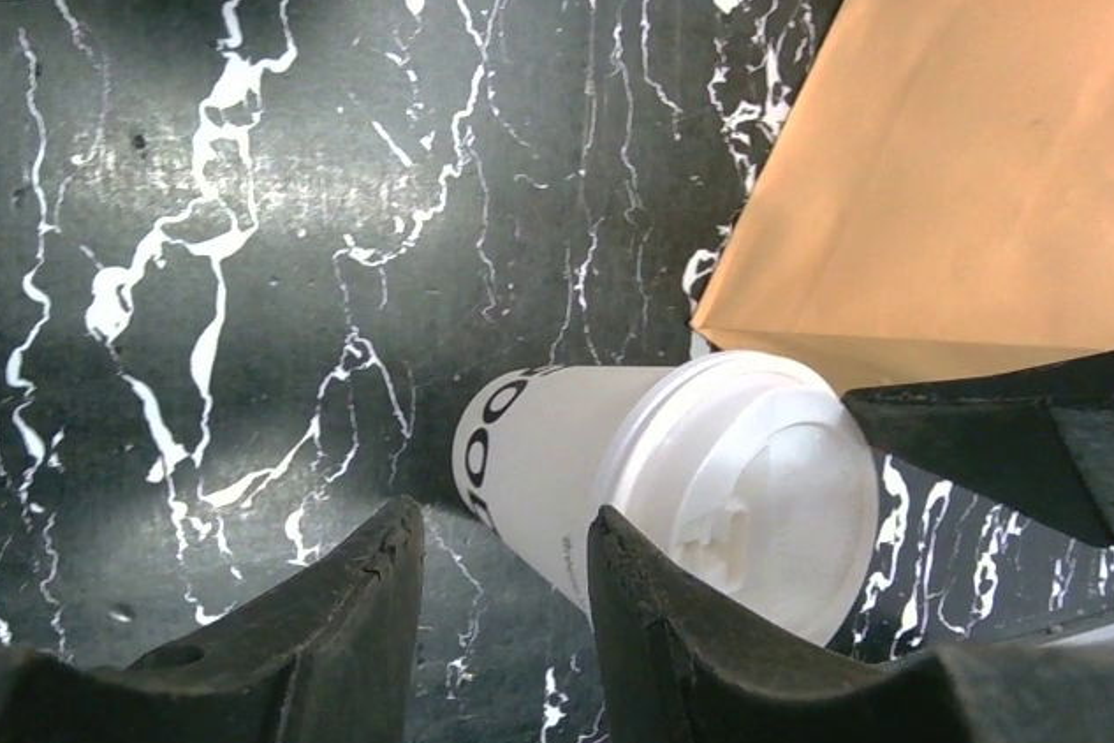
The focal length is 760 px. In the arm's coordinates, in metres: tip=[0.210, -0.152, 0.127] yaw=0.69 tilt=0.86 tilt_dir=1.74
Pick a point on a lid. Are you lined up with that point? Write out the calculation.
Lid: at (738, 469)
Spot straight below the gripper: (328, 429)
Error right in the image ≈ 0.055 m
Error up in the image ≈ 0.005 m, ignoring height (the point only appears below the landing spot because of the viewpoint)
Image right, in the arm's axes = (cos(yaw), sin(yaw)) = (cos(0.69), sin(0.69)) = (0.771, 0.637)
Image up, in the arm's axes = (-sin(yaw), cos(yaw)) = (-0.637, 0.771)
Move = error right · image right + error up · image up = 0.055 · (0.771, 0.637) + 0.005 · (-0.637, 0.771) = (0.039, 0.039) m
Goal = tip + move = (0.210, -0.152) + (0.039, 0.039) = (0.249, -0.113) m
Length of the move = √(0.039² + 0.039²) = 0.055 m
Lined up (within 0.02 m)? 0.055 ≥ 0.02, so no
